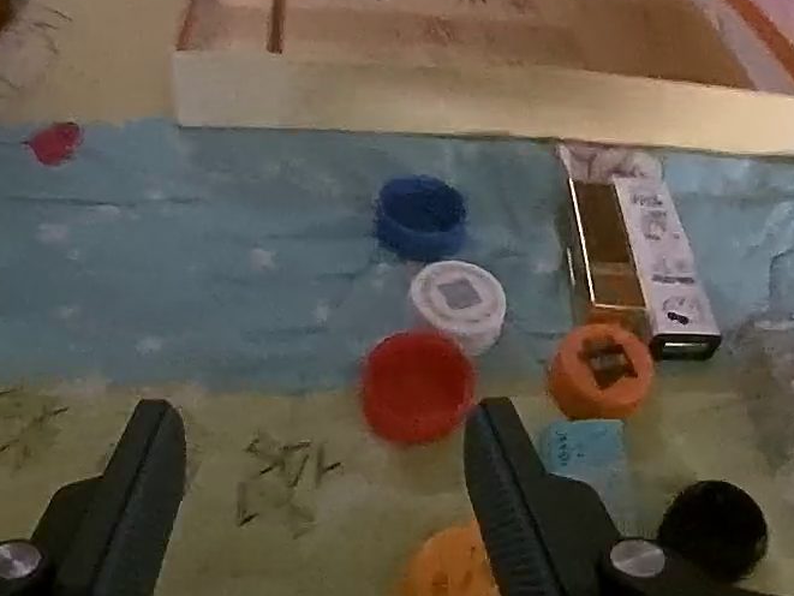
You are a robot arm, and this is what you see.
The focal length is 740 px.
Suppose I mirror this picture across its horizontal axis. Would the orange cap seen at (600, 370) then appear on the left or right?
Right.
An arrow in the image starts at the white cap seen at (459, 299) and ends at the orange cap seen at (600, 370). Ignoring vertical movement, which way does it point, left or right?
Right.
